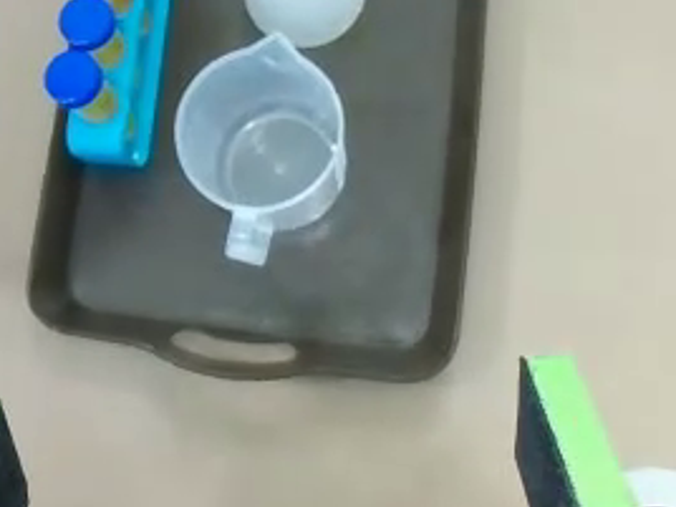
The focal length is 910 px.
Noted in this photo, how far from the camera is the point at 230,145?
1.982 ft

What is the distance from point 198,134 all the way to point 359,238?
134mm

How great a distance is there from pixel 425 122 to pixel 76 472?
339mm

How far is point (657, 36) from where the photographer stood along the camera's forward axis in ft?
2.03

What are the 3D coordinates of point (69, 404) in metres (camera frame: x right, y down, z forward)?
(-0.183, 0.108, 0.613)

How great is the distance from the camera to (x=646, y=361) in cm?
59.6

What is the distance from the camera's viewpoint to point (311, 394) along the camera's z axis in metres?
0.60

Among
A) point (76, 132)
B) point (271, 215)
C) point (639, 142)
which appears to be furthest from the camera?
point (639, 142)

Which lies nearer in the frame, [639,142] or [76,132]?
[76,132]

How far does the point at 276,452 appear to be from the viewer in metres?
0.60

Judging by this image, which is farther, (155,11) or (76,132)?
(155,11)

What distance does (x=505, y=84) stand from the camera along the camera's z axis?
62.2 cm

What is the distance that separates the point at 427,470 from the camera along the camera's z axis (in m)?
0.60

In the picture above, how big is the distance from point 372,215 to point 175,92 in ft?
0.54

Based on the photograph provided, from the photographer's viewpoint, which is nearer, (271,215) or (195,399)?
(271,215)

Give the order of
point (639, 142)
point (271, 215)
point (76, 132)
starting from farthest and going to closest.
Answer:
point (639, 142), point (76, 132), point (271, 215)

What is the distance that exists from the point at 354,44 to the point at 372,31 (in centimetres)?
1.5

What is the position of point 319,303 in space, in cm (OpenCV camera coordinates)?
(-1.2, 3.4, 60.8)

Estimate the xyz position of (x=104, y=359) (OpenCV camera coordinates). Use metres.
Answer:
(-0.158, 0.075, 0.615)

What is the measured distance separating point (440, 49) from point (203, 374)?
0.900 feet

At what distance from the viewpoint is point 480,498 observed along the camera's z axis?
0.59 metres

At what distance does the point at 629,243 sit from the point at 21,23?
1.539ft

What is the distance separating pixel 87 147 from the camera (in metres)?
0.57
